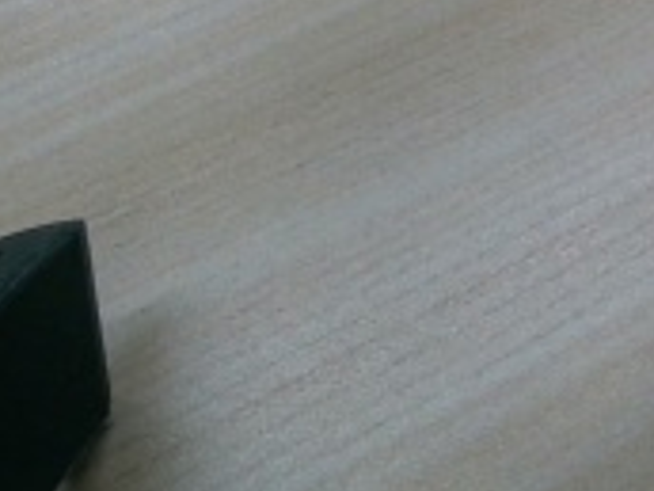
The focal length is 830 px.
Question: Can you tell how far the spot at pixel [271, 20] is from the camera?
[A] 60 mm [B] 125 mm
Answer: B

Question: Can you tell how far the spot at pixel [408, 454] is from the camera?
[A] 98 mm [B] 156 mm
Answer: A

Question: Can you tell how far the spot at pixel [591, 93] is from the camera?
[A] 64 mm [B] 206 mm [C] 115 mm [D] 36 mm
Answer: C

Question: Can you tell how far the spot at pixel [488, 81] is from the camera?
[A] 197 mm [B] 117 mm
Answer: B

